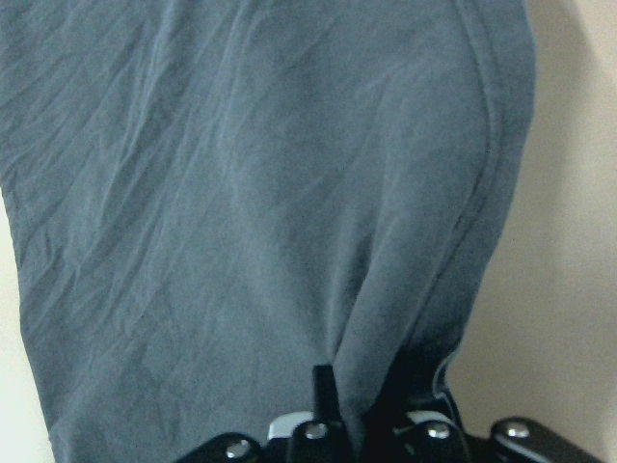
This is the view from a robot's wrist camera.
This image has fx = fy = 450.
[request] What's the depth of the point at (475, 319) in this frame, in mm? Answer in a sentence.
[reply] The depth of the point at (475, 319) is 205 mm.
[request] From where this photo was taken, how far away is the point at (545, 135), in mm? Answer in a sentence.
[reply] Seen from the camera, the point at (545, 135) lies at a depth of 201 mm.
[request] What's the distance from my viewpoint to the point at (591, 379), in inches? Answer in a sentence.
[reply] Measured from the camera, the point at (591, 379) is 7.1 in away.
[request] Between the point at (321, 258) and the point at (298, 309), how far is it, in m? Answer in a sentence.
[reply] The 3D distance between the point at (298, 309) and the point at (321, 258) comes to 0.037 m.
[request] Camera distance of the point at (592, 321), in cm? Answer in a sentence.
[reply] Measured from the camera, the point at (592, 321) is 18.3 cm away.
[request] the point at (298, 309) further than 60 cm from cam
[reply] No.
